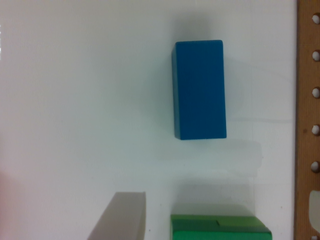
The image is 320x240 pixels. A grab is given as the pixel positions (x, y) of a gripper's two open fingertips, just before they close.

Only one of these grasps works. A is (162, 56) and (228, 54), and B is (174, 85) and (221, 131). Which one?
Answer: A

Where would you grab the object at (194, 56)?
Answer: [[158, 94], [235, 92]]

